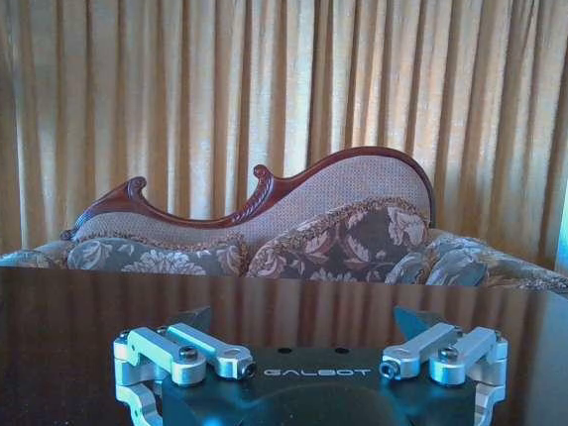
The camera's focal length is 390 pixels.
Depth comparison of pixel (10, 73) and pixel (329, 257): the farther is pixel (10, 73).
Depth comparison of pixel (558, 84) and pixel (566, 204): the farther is pixel (558, 84).
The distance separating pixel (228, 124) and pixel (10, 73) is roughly 1.26 m.
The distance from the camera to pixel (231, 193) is 2.31 m.
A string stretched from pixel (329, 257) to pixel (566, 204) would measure 1.33 m.
